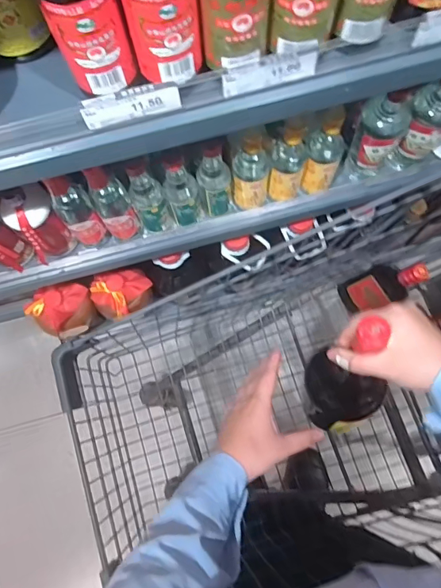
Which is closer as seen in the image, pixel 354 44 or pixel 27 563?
pixel 354 44

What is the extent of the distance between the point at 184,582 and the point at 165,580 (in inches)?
0.66

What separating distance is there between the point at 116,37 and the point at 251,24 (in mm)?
124

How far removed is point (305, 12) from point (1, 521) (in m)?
1.29

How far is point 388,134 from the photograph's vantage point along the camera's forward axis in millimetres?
692

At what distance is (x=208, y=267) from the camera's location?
103.1 cm

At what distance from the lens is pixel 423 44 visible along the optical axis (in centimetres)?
48.0

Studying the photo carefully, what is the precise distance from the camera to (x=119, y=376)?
0.80m

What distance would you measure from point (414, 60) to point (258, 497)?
29.37 inches

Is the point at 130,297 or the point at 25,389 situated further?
the point at 25,389

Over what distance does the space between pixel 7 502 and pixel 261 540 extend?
778mm

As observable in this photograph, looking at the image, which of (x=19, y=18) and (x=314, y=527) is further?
(x=314, y=527)

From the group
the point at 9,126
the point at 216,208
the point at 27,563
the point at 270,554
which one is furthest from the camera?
the point at 27,563

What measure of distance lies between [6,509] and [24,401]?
26.6 centimetres

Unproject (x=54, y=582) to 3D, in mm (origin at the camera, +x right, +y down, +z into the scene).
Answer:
(-416, 721, 1158)

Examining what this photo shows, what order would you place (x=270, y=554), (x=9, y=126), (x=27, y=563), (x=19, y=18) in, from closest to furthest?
(x=19, y=18) < (x=9, y=126) < (x=270, y=554) < (x=27, y=563)

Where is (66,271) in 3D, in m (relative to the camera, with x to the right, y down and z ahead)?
(-0.273, -0.040, 0.802)

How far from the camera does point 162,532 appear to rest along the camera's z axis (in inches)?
15.48

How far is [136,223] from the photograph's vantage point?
77.1 centimetres

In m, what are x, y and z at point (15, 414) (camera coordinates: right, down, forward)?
(-0.552, 0.325, 1.231)

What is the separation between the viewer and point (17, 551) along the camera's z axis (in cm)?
115.9

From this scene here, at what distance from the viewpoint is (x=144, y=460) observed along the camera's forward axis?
2.545 ft

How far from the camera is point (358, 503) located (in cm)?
78.9
